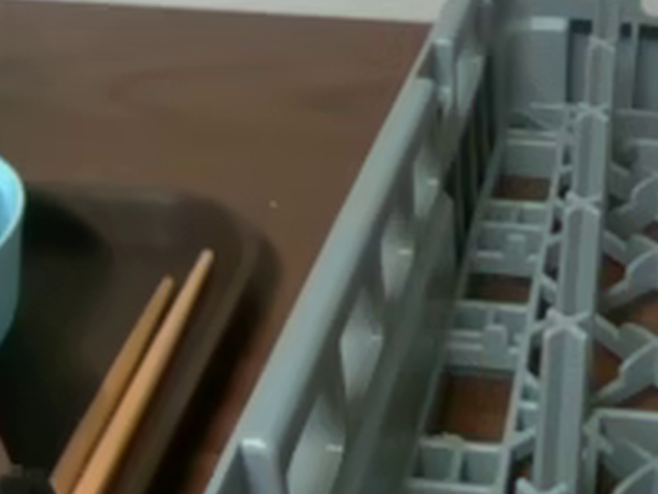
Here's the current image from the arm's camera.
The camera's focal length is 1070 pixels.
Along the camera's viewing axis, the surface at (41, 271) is 42.6 cm out.
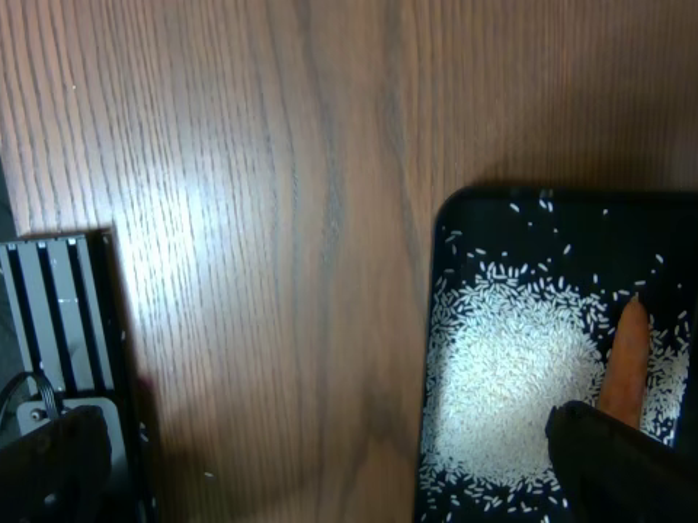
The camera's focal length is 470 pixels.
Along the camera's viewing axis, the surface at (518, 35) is 28.0 cm out.
